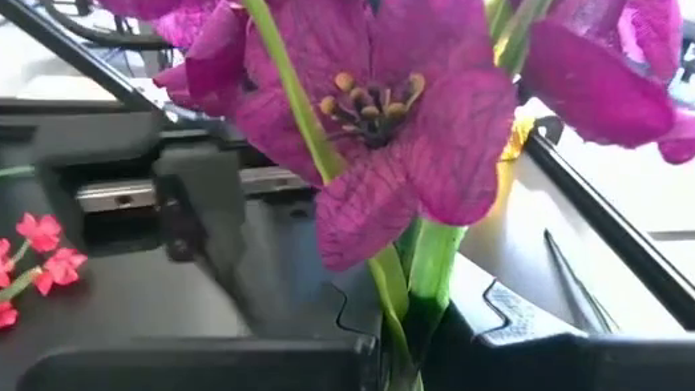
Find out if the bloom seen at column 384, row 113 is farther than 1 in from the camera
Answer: yes
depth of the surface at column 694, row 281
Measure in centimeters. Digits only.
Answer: 39.6
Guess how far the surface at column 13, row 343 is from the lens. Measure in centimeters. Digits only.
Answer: 31.5
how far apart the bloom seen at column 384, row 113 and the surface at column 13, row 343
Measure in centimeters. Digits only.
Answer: 36.1
